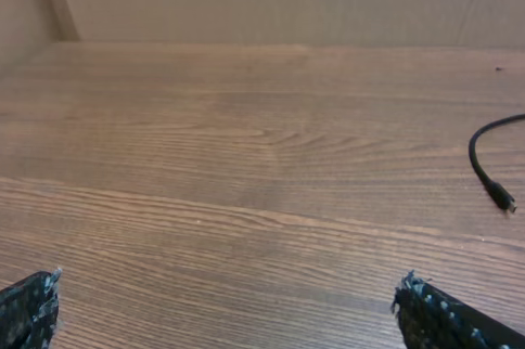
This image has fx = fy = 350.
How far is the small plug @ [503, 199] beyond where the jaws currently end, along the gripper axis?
About 18.3cm, forward only.
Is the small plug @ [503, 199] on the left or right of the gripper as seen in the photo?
Easy: right.
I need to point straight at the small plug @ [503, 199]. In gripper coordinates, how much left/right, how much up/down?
Move the gripper 22.8cm to the right and 8.0cm down.
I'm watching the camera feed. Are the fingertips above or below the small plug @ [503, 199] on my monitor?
The fingertips appear below the small plug @ [503, 199] in the picture.
